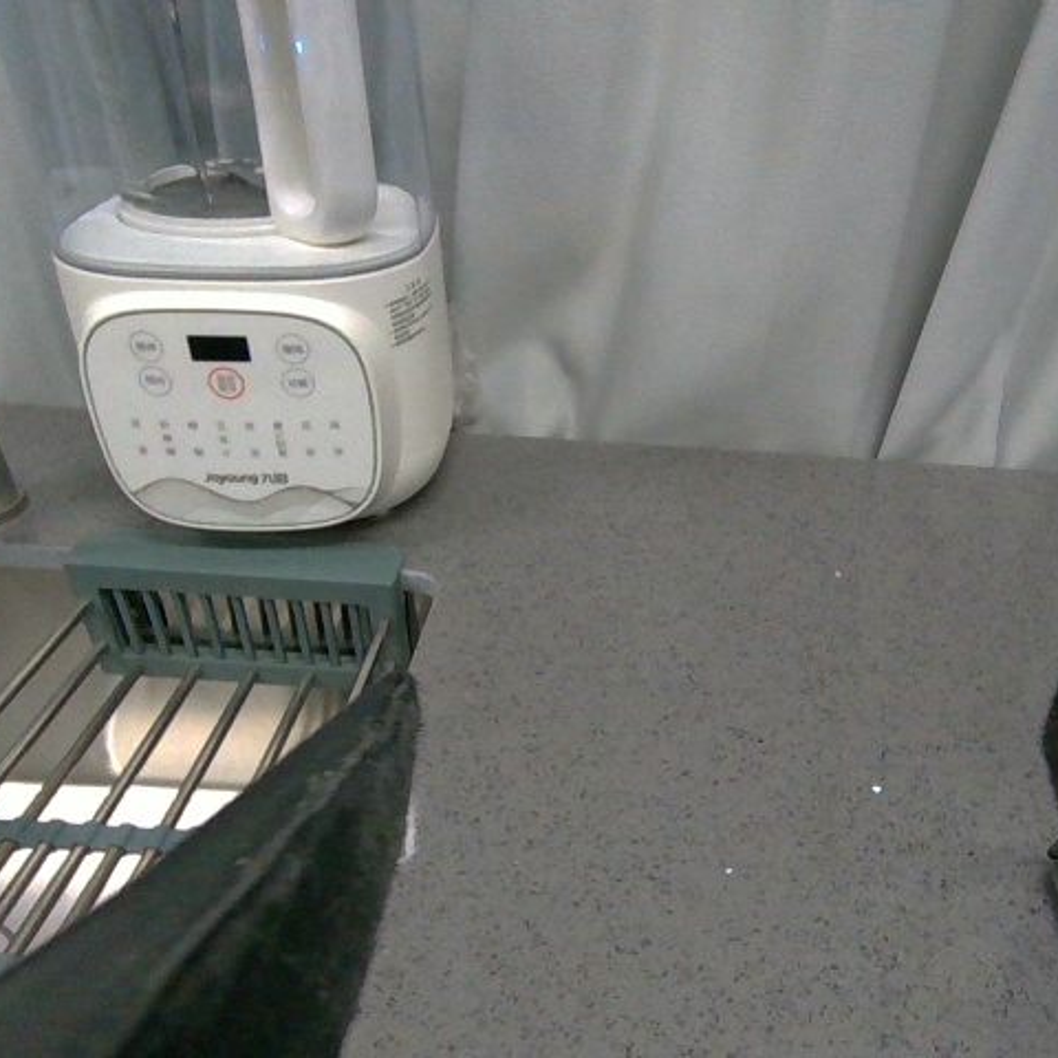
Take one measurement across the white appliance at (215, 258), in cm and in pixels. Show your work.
True size ≈ 19.7 cm
Edge pixels: (59, 277), (436, 233)
Size in pixels = √((436 − 59)² + (277 − 233)²) = 380 px
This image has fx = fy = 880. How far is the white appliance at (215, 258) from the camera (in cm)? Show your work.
Distance from the camera = focal length × true size / size in pixels = 880 × 19.7 / 380 = 45.6 cm
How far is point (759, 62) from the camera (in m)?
0.533
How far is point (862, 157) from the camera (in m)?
0.554
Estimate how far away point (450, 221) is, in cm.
61.7
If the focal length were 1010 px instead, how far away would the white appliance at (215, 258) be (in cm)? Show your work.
Distance from the camera = focal length × true size / size in pixels = 1010 × 19.7 / 380 = 52.4 cm
